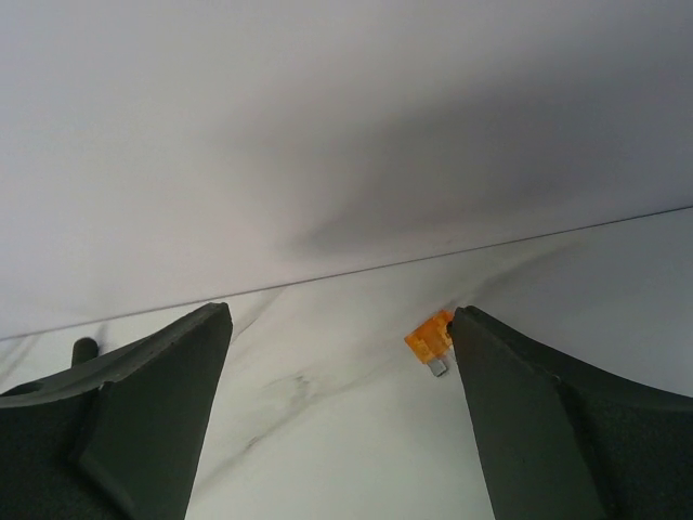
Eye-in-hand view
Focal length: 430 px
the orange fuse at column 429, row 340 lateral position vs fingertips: 3.5 centimeters to the right.
